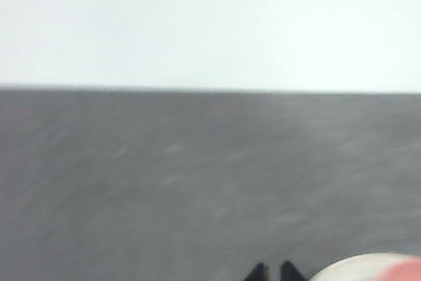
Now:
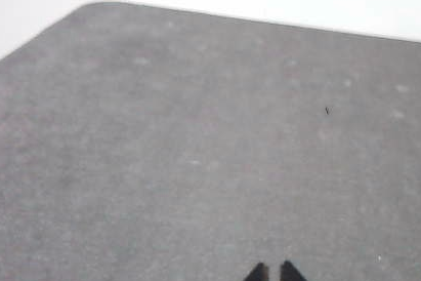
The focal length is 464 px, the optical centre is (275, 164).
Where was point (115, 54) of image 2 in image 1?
out of view
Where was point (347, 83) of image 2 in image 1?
[118, 152]
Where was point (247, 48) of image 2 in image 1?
[6, 127]
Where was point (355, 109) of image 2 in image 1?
[126, 182]
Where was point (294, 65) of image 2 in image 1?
[61, 139]
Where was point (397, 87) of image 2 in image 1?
[168, 148]
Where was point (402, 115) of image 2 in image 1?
[171, 180]
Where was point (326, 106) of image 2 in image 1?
[96, 185]
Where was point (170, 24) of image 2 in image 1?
out of view
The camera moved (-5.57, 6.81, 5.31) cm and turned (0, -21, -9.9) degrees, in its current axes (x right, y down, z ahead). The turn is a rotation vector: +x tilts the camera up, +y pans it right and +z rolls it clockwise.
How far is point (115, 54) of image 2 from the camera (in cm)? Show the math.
In image 1: out of view, so can't triangulate
Estimated depth ≈ 54.5 cm
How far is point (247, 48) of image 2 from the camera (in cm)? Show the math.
In image 1: (6, 127)
Lens distortion: small
With the camera's turn undone = (6, 127) rotated by (0, 21, 9.9) degrees = (209, 105)
Shift in y = 105 - 48 = 57 px
Pixels from centre = 105 - 164 = -59 px
Depth = (focal length * move down - pixels from centre * move ahead) / shift = (464 * 6.81 - (-59) * 5.31) / 57 = (3159.84 - (-313.29)) / 57 = 3473.13 / 57 = 60.9 cm
